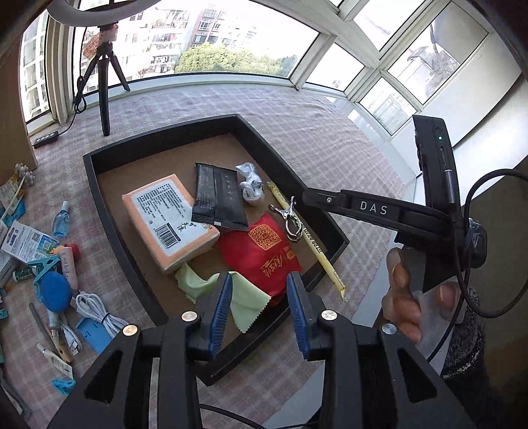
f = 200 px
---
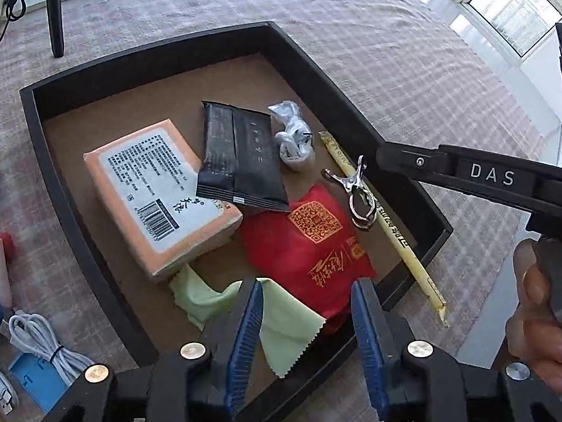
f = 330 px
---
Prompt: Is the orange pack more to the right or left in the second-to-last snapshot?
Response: left

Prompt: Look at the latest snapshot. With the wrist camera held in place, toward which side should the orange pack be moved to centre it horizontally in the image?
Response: right

